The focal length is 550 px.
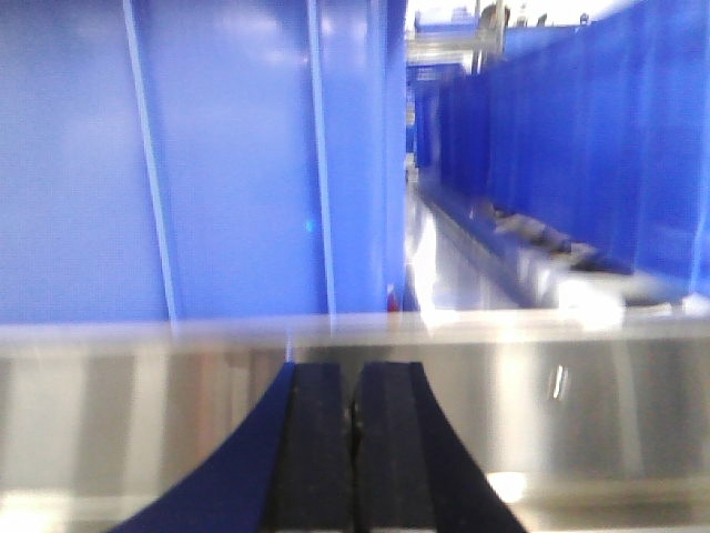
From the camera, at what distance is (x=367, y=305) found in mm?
256

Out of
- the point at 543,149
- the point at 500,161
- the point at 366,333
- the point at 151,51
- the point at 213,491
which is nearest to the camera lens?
the point at 213,491

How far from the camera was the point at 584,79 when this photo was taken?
0.36 meters

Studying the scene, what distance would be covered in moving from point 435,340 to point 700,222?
0.16m

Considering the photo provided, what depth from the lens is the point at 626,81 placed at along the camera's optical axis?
1.008ft

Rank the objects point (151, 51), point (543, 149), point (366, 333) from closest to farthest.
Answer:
point (151, 51)
point (366, 333)
point (543, 149)

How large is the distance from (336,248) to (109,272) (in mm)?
101

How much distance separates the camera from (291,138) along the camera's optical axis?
23.6 cm

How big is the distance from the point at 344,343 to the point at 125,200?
0.12m

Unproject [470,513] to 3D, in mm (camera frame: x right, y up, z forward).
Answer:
(17, -34, 70)

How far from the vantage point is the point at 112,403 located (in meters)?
0.25

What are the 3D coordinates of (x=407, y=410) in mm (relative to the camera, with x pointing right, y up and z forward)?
(11, -28, 91)

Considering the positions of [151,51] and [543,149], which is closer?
[151,51]

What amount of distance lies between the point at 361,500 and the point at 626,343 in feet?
0.74

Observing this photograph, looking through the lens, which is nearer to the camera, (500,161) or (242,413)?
(242,413)

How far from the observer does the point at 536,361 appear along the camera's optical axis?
0.24 meters

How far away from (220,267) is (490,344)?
12.5 cm

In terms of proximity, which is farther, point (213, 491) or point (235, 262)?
point (235, 262)

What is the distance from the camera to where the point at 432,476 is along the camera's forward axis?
7.7 cm

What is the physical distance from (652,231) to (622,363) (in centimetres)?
8.6

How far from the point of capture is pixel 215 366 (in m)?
0.25

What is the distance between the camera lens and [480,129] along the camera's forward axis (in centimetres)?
61.4

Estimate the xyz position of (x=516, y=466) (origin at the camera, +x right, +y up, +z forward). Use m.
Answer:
(0.078, -0.099, 0.244)
